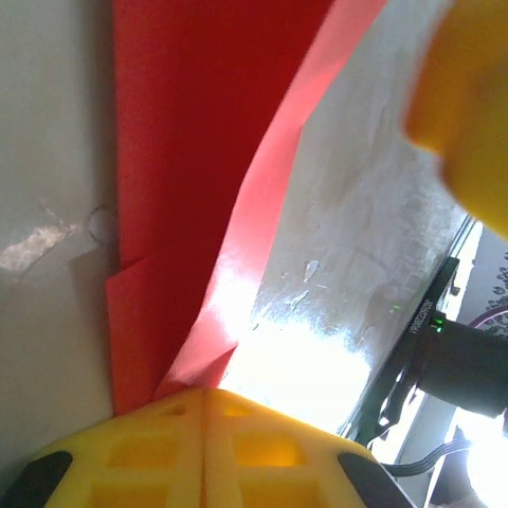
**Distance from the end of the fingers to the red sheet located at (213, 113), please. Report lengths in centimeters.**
6.5 cm.

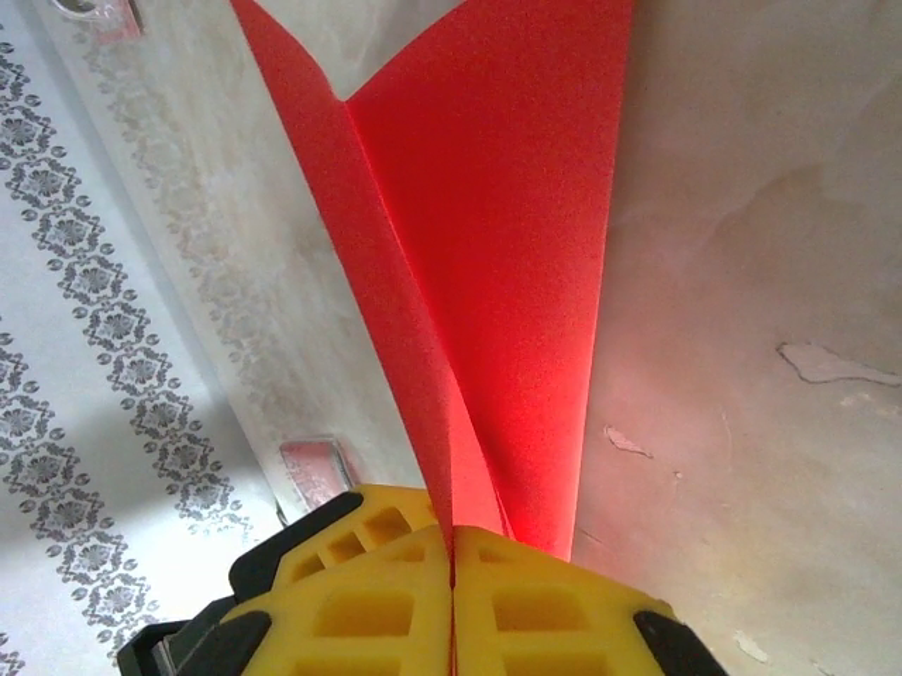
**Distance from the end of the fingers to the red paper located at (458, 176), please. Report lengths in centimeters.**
8.2 cm.

